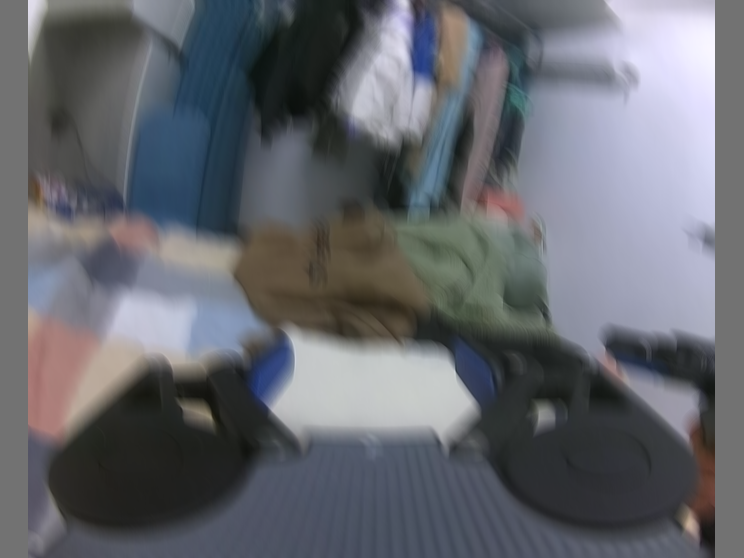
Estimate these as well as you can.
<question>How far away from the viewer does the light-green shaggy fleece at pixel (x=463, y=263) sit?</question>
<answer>762 millimeters</answer>
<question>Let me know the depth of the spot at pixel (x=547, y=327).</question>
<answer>696 millimeters</answer>
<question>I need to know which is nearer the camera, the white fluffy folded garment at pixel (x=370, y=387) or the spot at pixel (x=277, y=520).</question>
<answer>The spot at pixel (x=277, y=520)</answer>
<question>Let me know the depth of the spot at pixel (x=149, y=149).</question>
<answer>1127 millimeters</answer>
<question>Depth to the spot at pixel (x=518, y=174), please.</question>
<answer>1987 millimeters</answer>
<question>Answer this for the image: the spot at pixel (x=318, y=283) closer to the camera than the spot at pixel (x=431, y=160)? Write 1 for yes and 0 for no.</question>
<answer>1</answer>
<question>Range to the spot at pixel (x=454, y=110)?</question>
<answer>1453 millimeters</answer>
